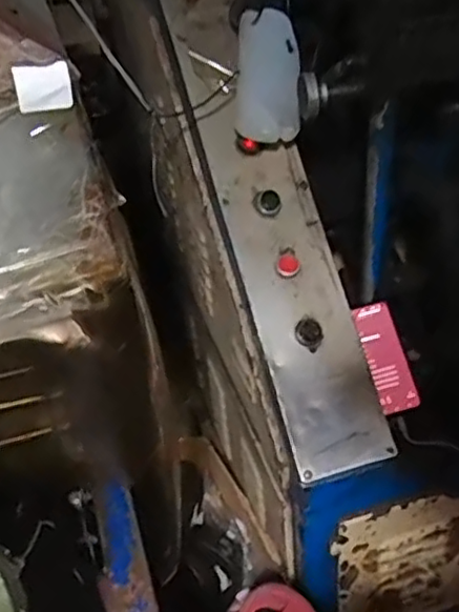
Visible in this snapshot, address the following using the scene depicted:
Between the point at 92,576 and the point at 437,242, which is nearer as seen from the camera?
the point at 92,576

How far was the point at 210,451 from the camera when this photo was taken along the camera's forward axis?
1.187 m

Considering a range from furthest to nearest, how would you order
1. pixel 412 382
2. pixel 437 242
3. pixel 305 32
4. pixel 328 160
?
pixel 328 160
pixel 437 242
pixel 412 382
pixel 305 32

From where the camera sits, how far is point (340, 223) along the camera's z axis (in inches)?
53.86

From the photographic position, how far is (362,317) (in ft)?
3.076

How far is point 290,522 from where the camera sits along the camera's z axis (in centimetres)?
91.7

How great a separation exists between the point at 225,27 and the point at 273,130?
17.7 cm

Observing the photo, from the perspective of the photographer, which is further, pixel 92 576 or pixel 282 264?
pixel 282 264

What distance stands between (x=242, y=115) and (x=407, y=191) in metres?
0.285

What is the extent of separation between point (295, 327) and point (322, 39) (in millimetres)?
349

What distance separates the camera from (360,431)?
32.72 inches

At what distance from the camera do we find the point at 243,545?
1.111 meters

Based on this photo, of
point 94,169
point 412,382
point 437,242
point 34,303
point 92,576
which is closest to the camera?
point 94,169

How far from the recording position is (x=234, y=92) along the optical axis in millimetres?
889

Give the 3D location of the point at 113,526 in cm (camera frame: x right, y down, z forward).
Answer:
(-12.0, 23.0, 71.7)

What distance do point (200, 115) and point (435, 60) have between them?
0.308 meters

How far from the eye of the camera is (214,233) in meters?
0.919

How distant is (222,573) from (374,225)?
1.979 ft

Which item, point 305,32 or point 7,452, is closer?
point 305,32

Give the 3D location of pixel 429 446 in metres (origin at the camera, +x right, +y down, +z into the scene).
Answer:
(0.256, 0.180, 0.870)

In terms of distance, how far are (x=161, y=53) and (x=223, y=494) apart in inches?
28.33

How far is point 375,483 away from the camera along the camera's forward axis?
2.810 feet

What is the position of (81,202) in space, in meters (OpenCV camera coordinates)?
(-0.095, -0.066, 0.441)
